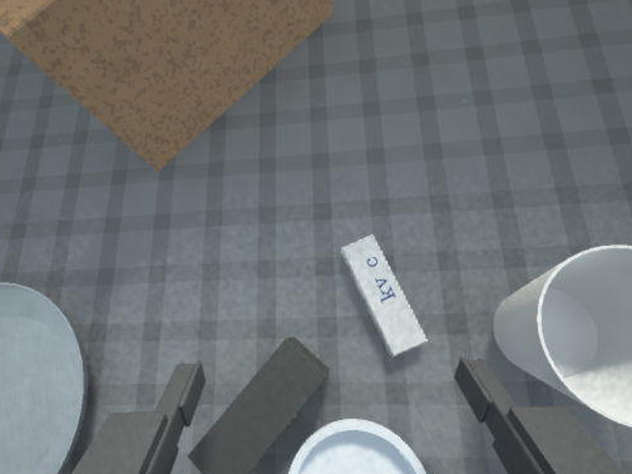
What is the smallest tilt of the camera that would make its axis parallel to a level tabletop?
72°

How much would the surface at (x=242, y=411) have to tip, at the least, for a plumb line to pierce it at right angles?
0°

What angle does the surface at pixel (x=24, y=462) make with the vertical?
90°

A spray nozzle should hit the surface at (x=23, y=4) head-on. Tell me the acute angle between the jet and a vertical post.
0°

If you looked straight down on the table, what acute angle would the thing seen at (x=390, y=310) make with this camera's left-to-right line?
66°

